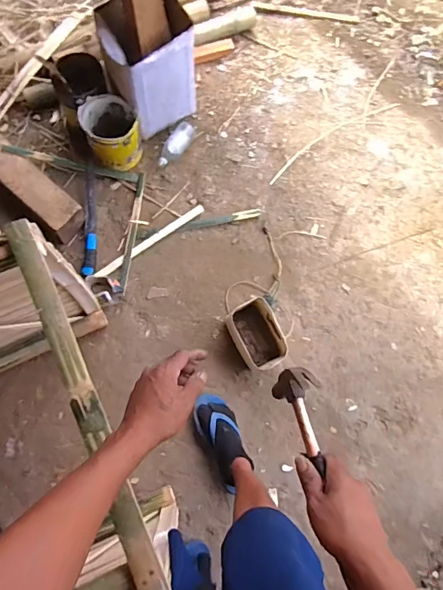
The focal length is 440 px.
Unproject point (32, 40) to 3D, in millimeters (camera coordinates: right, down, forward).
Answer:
(-711, -956, 1579)

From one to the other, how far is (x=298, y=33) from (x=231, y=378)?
139.2 cm

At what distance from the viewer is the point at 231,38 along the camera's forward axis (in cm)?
159.4

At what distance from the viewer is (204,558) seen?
117.3 centimetres

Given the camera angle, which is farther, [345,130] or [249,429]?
[345,130]

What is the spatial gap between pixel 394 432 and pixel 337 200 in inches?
29.78

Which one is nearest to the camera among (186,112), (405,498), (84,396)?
(84,396)

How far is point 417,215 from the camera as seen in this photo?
1535mm

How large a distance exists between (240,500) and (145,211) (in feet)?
2.933

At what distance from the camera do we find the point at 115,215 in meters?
1.421

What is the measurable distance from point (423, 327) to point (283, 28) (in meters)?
1.269

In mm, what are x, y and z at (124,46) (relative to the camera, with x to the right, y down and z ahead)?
(-270, -692, 1181)

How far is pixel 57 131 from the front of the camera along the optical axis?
58.50 inches

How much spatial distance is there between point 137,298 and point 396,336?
820mm

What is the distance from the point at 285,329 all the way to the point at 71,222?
2.388 feet

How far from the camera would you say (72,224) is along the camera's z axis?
1320 mm

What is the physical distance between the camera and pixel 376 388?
1353mm

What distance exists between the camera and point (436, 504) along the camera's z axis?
1.322m

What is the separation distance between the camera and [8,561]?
1.109ft

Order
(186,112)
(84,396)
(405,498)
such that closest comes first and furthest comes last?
1. (84,396)
2. (405,498)
3. (186,112)

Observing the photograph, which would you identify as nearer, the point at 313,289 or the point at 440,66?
the point at 313,289

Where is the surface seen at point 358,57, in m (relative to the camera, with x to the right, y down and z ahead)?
(0.545, -0.946, 1.734)

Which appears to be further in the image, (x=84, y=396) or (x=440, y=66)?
(x=440, y=66)
